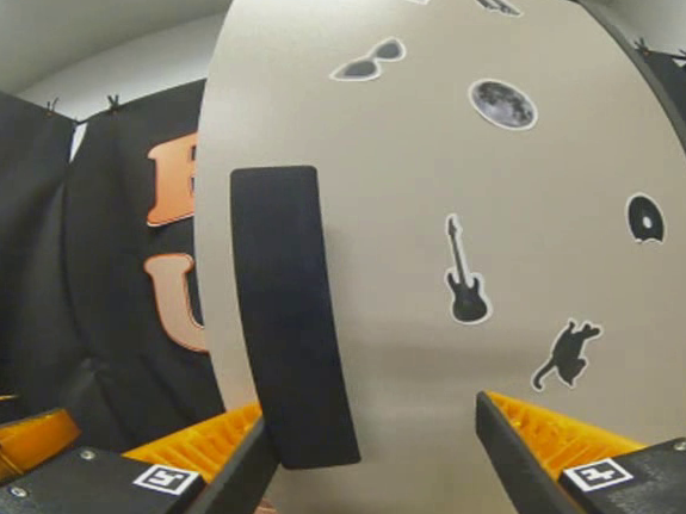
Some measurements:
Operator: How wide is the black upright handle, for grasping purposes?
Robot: 0.033 metres
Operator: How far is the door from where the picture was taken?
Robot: 0.180 metres
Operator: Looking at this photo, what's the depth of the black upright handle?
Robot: 0.131 metres
